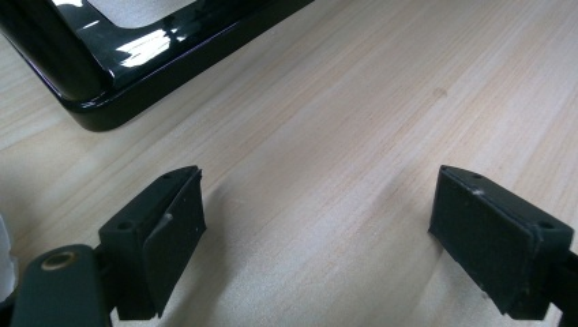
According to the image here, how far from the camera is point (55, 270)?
0.172 feet

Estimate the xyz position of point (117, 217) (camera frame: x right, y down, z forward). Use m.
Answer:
(-0.037, 0.012, 0.063)

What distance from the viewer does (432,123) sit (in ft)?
0.41

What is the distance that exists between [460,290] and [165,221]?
0.305ft

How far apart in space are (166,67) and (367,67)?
0.09 metres

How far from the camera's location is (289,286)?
0.10 m

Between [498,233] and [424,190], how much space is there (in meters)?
0.05

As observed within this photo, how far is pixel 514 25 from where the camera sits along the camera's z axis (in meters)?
0.16

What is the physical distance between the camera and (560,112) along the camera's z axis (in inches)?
5.07

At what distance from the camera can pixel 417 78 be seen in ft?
0.45

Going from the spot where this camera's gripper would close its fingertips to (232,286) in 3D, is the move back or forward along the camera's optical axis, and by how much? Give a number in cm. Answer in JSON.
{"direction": "back", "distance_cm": 1.8}

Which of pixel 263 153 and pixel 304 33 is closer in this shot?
pixel 263 153

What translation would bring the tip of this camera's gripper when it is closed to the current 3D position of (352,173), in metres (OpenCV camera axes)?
(0.015, -0.004, 0.001)

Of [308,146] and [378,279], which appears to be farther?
[308,146]

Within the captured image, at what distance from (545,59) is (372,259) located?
13.7cm

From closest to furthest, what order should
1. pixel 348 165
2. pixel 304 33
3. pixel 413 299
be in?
pixel 413 299 < pixel 348 165 < pixel 304 33

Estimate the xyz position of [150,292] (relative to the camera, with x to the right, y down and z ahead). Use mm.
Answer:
(-29, 27, 61)

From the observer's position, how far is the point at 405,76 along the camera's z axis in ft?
0.46

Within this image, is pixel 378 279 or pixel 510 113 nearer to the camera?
pixel 378 279

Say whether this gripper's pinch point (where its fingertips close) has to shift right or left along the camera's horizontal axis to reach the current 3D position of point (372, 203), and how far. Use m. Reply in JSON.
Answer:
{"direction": "right", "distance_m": 0.021}

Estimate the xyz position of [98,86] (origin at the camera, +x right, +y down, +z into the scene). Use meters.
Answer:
(-0.073, -0.029, 0.112)

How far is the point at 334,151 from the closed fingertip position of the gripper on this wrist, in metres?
0.02

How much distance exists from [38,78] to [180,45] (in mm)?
59

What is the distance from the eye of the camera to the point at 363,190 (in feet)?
0.37

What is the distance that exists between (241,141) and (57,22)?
0.07 m

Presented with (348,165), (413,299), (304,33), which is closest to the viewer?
(413,299)

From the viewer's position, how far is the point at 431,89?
0.14m
